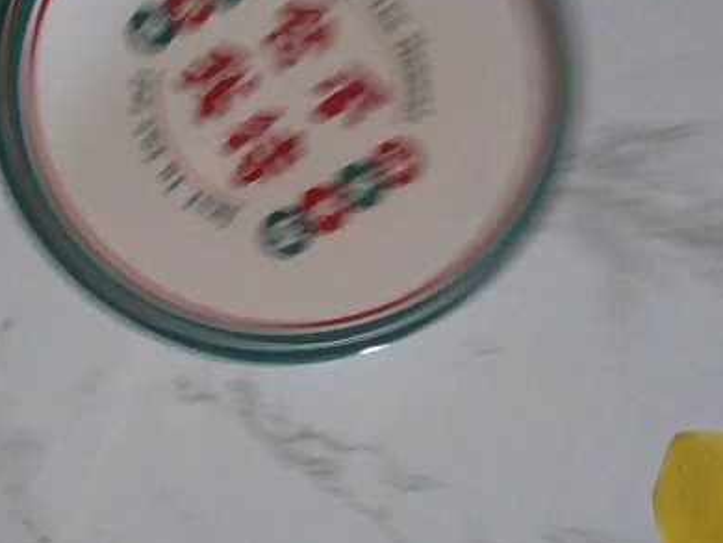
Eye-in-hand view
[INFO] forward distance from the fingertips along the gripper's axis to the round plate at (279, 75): 177 mm.
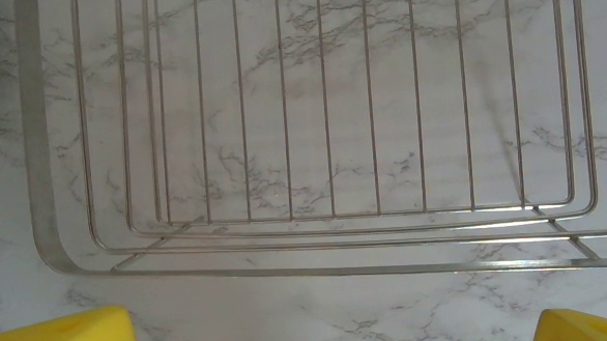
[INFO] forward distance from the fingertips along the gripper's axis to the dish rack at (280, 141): 218 mm.
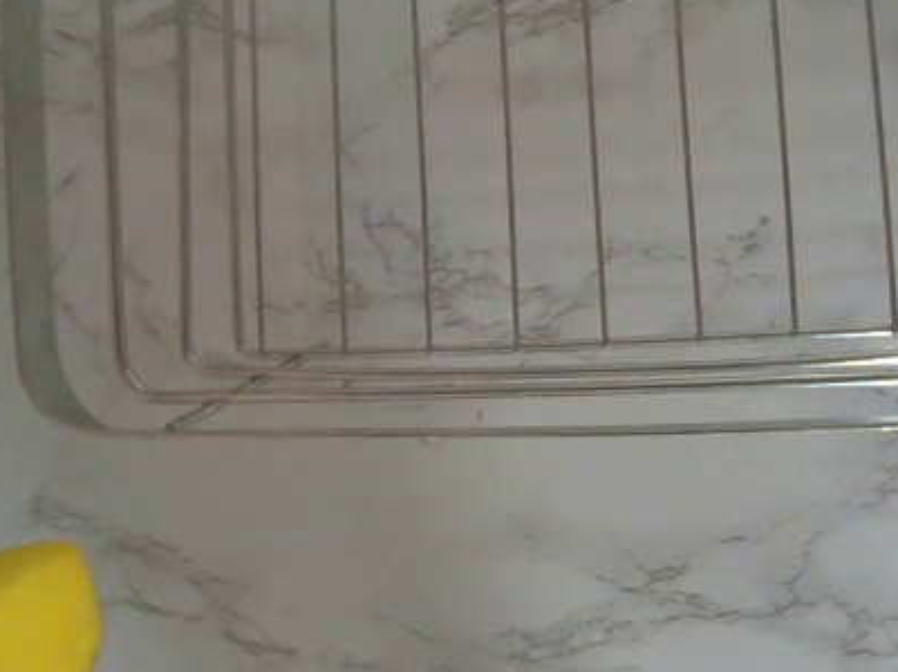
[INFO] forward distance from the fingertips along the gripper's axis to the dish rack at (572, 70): 250 mm.
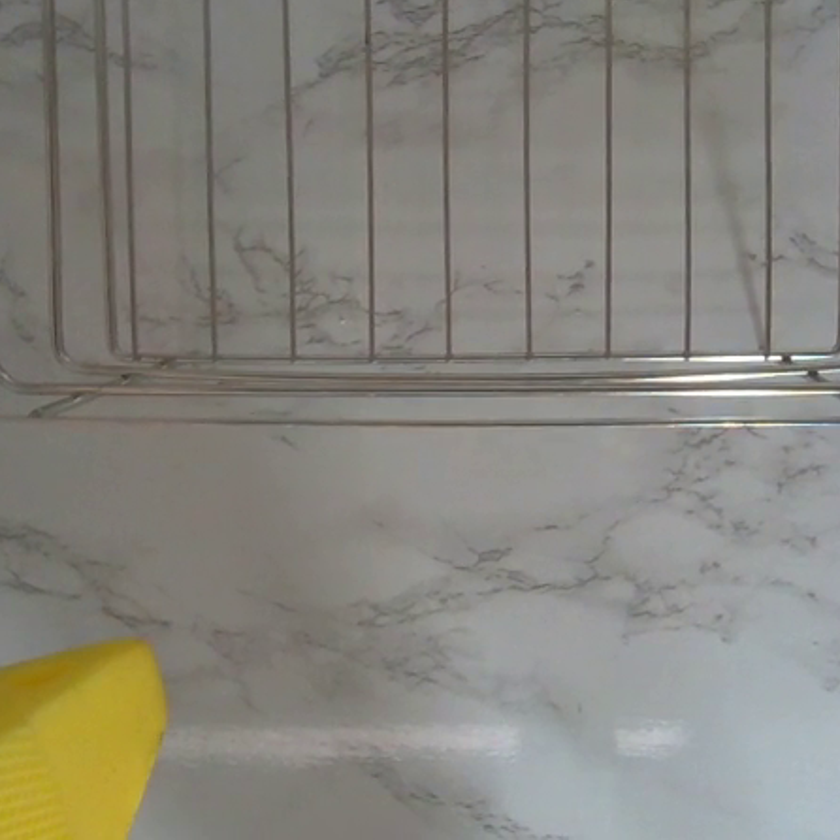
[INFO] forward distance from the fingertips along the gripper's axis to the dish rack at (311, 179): 242 mm.
